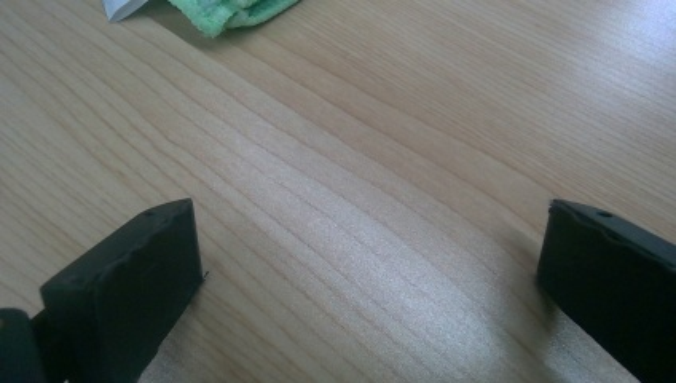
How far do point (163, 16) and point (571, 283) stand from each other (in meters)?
0.169

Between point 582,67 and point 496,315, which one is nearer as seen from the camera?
point 496,315

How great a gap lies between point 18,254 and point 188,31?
0.321 ft

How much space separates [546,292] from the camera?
94mm

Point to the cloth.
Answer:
(233,15)

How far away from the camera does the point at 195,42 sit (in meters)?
0.137

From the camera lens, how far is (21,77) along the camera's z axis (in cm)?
12.9

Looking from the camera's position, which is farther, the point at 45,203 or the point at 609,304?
the point at 45,203

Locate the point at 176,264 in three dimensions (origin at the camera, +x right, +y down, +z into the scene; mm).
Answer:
(-34, 15, 73)

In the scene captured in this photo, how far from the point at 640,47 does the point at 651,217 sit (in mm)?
76

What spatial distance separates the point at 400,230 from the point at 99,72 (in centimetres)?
12.6

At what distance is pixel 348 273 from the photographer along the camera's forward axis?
0.096m

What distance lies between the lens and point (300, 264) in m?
0.098

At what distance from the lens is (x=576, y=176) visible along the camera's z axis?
11.0 cm

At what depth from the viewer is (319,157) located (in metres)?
0.113

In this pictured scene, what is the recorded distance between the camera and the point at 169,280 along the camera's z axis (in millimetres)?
71

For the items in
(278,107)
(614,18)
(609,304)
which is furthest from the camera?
(614,18)

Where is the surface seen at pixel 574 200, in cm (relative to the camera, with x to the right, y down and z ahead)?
(7.3, 0.3, 10.6)
